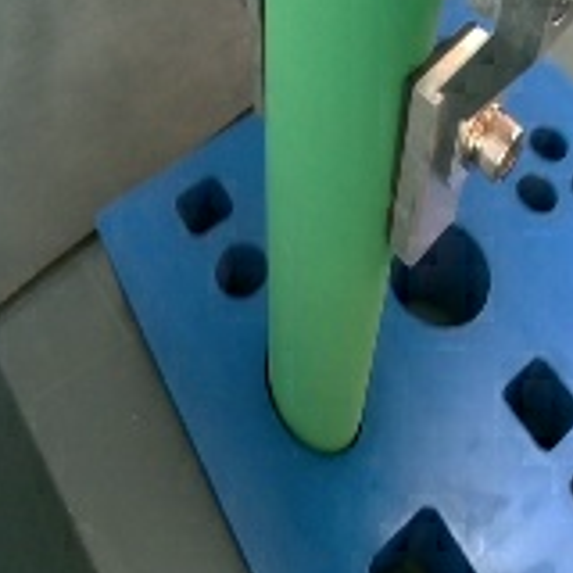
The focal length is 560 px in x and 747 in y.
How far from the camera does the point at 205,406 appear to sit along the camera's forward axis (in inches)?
8.47

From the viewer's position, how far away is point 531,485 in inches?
7.69

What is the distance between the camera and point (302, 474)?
202 millimetres

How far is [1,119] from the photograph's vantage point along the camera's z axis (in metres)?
0.292

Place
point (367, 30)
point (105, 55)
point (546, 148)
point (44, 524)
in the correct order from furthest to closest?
point (105, 55) > point (546, 148) > point (44, 524) > point (367, 30)

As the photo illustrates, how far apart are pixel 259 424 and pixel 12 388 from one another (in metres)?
0.142

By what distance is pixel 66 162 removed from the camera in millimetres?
308

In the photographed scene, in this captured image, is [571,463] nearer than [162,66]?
Yes

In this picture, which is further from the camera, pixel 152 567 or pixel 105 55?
pixel 105 55

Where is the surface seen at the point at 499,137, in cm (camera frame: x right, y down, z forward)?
(4.3, -2.2, 11.0)

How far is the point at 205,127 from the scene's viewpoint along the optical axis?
0.341 m

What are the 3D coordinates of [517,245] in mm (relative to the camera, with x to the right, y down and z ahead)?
(101, -13, 240)

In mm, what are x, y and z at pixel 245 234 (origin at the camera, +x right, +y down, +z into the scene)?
(-18, -17, 250)

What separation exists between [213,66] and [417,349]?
0.194 m

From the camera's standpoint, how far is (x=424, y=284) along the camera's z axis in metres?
0.276

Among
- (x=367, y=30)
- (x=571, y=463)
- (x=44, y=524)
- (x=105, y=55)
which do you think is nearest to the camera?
(x=367, y=30)

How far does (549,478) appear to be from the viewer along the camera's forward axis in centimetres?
19.6

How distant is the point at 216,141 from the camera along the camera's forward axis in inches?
10.86

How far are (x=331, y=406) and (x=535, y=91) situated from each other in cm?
18.1

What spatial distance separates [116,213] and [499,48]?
0.196m

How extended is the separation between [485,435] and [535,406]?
0.043 metres

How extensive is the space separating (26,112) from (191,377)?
0.157 metres

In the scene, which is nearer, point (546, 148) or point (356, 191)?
point (356, 191)
